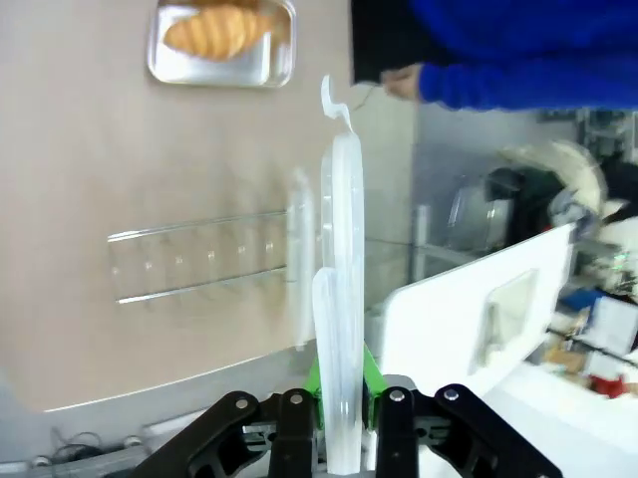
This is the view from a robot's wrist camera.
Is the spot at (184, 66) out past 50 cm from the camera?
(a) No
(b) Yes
a
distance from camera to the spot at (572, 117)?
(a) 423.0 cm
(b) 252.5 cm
b
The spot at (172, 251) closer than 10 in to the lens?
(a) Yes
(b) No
b
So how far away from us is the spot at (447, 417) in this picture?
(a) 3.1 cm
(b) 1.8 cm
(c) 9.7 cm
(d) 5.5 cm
c
